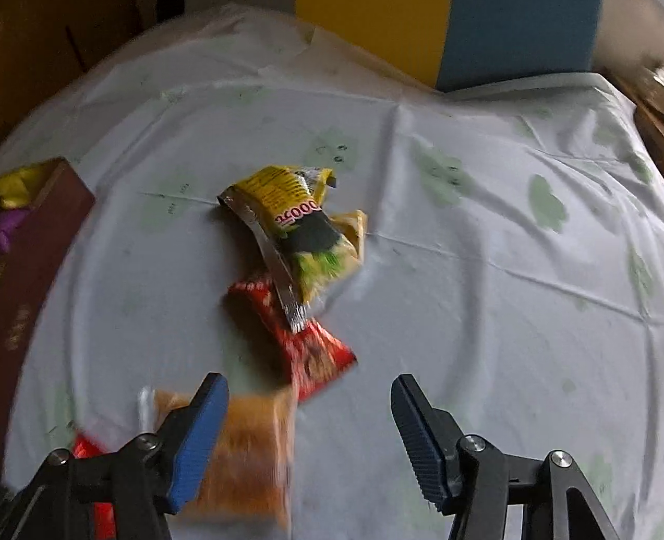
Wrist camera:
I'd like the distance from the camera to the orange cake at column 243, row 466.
11.6 cm.
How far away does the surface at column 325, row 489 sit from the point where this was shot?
13.1 cm.
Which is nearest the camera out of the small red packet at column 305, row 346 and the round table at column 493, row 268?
The small red packet.
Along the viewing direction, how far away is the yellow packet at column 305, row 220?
17.7 cm.
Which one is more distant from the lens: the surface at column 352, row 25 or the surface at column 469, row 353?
The surface at column 352, row 25.
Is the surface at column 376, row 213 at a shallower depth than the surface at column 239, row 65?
Yep.
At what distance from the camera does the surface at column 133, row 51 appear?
50.9 cm.
